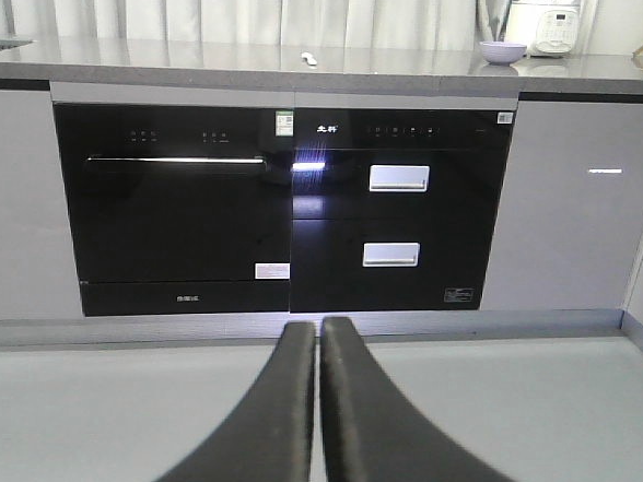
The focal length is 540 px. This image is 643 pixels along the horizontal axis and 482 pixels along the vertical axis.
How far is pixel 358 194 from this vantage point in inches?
58.16

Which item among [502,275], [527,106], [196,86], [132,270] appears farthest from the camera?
[502,275]

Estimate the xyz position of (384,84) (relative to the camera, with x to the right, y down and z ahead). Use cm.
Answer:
(15.8, -39.2, 134.7)

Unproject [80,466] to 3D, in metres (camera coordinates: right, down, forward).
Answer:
(-0.531, 0.495, 1.219)

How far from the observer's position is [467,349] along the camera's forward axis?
1.753m

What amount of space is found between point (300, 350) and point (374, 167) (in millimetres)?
1370

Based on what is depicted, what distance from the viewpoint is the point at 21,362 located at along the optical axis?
1.526m

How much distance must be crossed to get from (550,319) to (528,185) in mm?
516

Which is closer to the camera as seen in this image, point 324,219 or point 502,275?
point 324,219

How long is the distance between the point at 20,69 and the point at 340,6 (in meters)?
1.049

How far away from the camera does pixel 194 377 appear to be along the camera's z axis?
1.559 m

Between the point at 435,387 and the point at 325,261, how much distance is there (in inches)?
18.69

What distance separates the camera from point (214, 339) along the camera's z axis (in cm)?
169.3

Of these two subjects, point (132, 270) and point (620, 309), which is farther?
point (620, 309)

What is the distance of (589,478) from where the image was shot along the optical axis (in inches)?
51.92

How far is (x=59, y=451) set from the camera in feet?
4.107

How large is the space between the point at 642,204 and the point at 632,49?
0.764 metres

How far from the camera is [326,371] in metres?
0.097

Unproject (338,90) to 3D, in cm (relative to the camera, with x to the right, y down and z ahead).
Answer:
(4.3, -37.7, 134.3)

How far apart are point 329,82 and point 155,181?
20.29 inches

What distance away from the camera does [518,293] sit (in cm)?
169.6

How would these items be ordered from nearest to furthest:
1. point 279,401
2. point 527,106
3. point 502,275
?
point 279,401 → point 527,106 → point 502,275

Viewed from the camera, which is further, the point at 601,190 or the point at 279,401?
the point at 601,190
